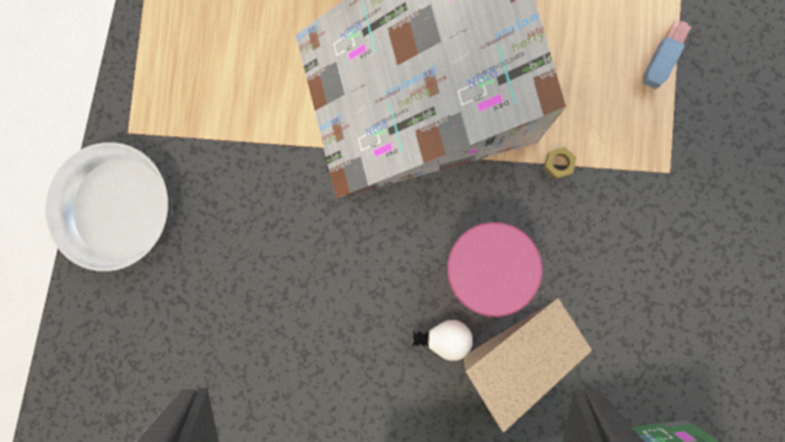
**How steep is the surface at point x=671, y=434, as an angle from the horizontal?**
90°

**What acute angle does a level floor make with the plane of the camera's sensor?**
7°

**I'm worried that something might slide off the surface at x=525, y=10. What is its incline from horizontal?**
33°

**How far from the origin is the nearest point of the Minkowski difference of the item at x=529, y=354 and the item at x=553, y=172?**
8.5 cm

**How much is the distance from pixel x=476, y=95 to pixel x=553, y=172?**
9.2 cm

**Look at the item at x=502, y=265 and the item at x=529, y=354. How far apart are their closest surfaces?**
1.4 cm

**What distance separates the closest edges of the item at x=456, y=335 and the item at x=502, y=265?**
1.3 cm

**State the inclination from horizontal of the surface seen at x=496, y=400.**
35°

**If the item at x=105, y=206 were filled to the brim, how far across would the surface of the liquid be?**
9.0 cm

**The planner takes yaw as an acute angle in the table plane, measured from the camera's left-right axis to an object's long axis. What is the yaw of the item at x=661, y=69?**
62°

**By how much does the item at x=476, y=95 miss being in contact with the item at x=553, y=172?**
1.0 cm

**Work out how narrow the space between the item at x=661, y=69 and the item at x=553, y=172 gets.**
7.3 cm

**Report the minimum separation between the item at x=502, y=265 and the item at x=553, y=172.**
4.9 cm

